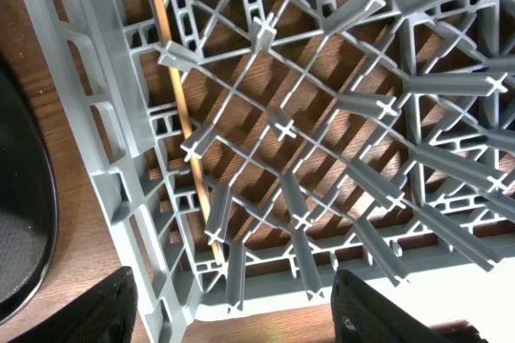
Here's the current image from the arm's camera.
Operator: how far do I still have to push forward to be even with the square grey dishwasher rack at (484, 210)
Give it in cm.
Robot: 14.3
Operator: How far is the square grey dishwasher rack displaced sideways from the gripper fingers? Give it in cm. Count left as positive.
Robot: -20.7
